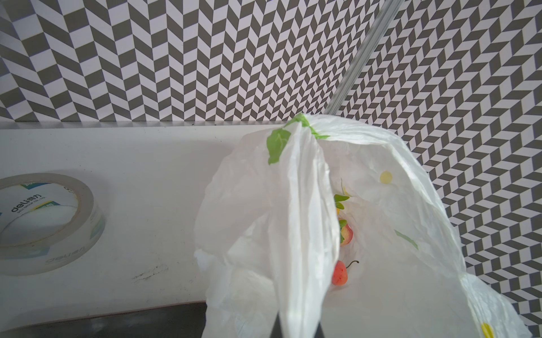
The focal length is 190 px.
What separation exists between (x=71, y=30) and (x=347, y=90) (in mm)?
647

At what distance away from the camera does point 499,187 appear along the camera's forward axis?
43.7 cm

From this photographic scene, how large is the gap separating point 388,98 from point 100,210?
699 millimetres

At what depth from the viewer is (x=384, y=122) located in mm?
593

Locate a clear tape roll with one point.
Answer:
[44, 222]

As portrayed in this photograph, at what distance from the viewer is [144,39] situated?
1.046ft

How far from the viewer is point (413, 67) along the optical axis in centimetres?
50.8

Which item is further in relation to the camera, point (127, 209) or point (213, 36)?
point (213, 36)

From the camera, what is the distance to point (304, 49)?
483 mm

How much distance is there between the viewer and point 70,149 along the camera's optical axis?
31.2 centimetres

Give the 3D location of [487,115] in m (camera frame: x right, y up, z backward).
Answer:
(0.445, 0.147, -0.426)

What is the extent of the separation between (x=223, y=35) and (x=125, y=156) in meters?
0.284

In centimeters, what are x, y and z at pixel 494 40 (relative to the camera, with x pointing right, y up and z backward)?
(42.6, 28.6, -39.6)

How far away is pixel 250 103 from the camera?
1.681ft

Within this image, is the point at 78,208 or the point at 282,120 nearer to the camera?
the point at 78,208

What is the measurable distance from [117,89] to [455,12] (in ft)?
2.377

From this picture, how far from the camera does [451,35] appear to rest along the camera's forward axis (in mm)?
441

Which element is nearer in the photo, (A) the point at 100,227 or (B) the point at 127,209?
(A) the point at 100,227
